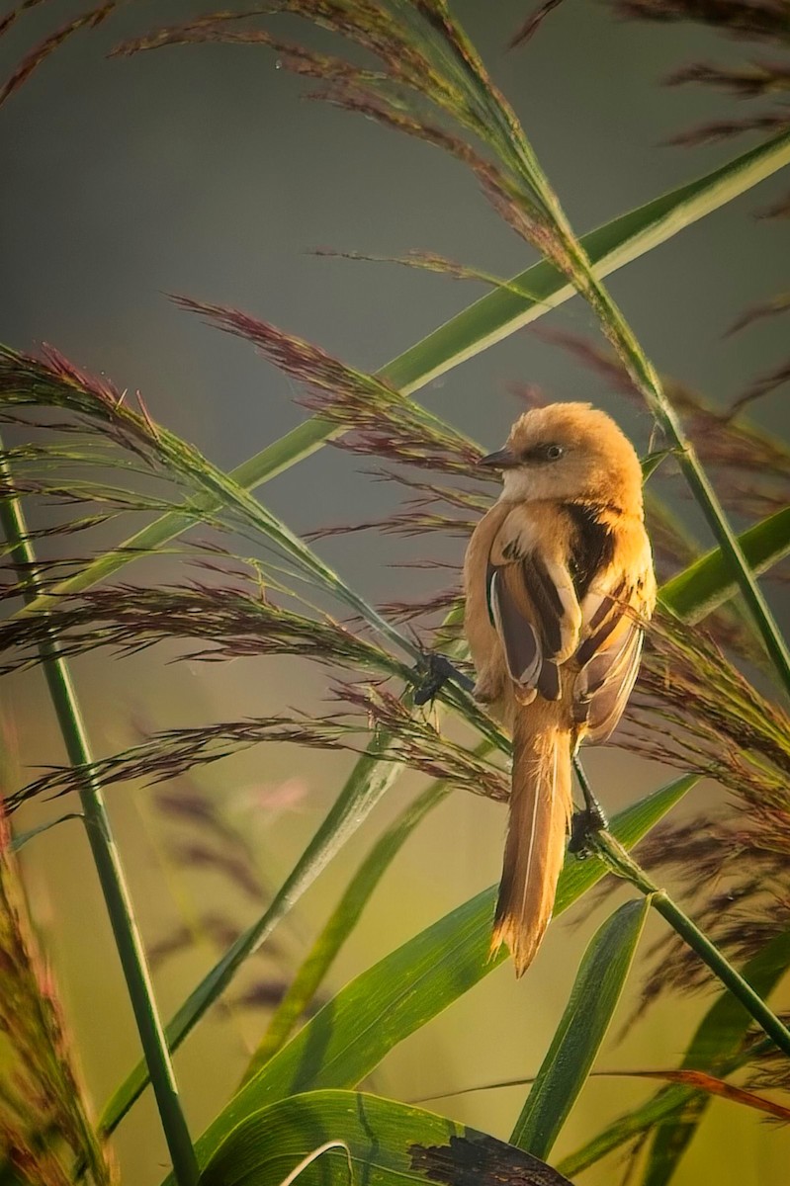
Operator: Depth of the feathery grass plume located at (351, 398) from the viewer?
1: 17.3 centimetres
2: 32.5 centimetres
Robot: 2
Operator: What's the range from the camera to the sunlit grass blade located at (409, 985)?
1: 32.0 centimetres
2: 56.4 centimetres
3: 99.4 centimetres
Robot: 1
Operator: What's the z-distance of the bearded reedling from the camera?
1: 31.2 centimetres
2: 50.2 centimetres
Robot: 1
Operator: Give the 3D distance separating the feathery grass plume located at (351, 398) and the bearded reedling located at (554, 631).
1: 14.2 centimetres
2: 7.9 centimetres
Robot: 2
